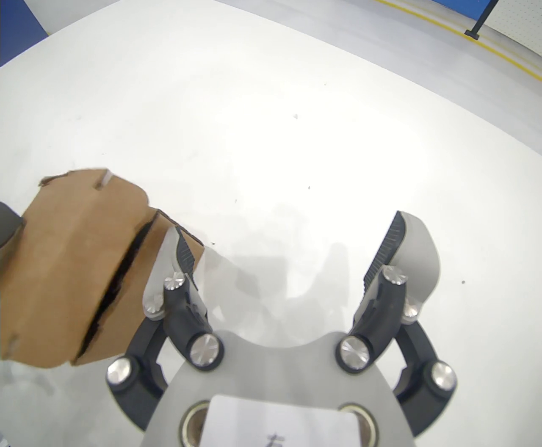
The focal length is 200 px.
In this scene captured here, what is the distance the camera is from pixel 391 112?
0.276 metres

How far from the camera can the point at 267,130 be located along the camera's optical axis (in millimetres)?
249

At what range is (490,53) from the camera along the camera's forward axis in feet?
5.576

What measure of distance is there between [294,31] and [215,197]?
1.162 ft

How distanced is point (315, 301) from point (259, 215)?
3.68 inches

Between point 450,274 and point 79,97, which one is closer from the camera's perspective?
point 450,274

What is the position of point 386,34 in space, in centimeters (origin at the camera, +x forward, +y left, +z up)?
(173.0, -97.9, 158.8)

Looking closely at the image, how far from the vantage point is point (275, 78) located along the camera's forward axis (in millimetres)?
293

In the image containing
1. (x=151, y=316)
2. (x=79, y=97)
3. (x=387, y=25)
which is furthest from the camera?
(x=387, y=25)

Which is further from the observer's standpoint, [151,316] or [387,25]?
[387,25]

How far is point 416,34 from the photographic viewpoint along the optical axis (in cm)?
175.7

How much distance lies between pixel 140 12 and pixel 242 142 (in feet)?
1.377

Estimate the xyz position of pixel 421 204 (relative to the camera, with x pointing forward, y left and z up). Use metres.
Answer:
(0.217, -0.157, 0.009)

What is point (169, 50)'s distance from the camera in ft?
1.026

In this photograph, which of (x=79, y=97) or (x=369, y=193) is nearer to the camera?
(x=369, y=193)

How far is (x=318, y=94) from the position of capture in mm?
282

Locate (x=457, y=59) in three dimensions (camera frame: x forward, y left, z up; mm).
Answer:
(1619, -1546, 1311)

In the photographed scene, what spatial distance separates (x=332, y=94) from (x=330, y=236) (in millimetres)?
210

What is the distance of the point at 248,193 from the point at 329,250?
0.099m

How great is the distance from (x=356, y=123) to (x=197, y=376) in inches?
11.54

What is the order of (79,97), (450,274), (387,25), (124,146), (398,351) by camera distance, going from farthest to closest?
(387,25), (79,97), (124,146), (450,274), (398,351)

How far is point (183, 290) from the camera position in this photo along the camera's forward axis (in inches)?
3.03

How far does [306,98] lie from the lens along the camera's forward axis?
278mm
